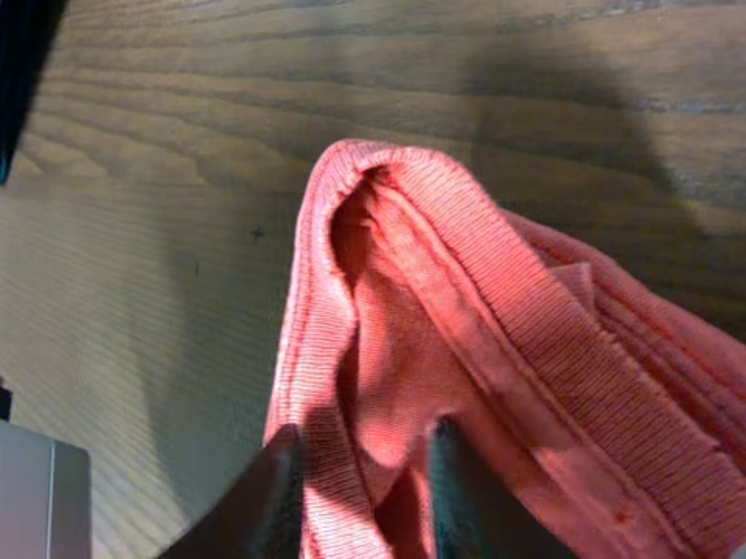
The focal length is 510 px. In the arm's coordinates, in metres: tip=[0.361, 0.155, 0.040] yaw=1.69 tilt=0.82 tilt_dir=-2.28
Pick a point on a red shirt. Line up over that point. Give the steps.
Red shirt: pixel (495, 357)
Going straight down, the gripper lands at: (362, 462)
Error right in the image ~ 0.022 m
Error up in the image ~ 0.019 m
Image right, in the arm's axes = (cos(yaw), sin(yaw)) = (cos(1.69), sin(1.69)) = (-0.119, 0.993)
Image up, in the arm's axes = (-sin(yaw), cos(yaw)) = (-0.993, -0.119)
Move = error right * image right + error up * image up = 0.022 * (-0.119, 0.993) + 0.019 * (-0.993, -0.119) = (-0.021, 0.020) m
Goal = tip + move = (0.361, 0.155) + (-0.021, 0.020) = (0.340, 0.175) m
Length of the move = sqrt((-0.021)**2 + 0.020**2) = 0.029 m
Lined up to begin with (within 0.02 m)? 0.029 >= 0.02, so no
